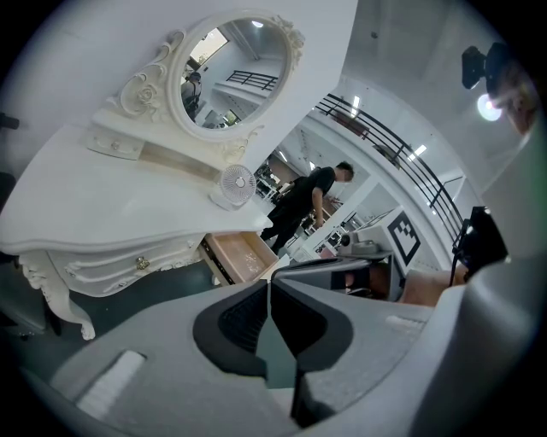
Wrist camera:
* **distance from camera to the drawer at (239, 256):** 0.58 m.
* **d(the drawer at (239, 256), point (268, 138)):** 0.78 m.
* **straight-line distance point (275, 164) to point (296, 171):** 0.84 m.
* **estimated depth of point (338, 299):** 0.07 m.
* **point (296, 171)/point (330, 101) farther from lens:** Point (296, 171).
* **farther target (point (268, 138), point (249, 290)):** Point (268, 138).
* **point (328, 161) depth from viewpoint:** 3.47 m.
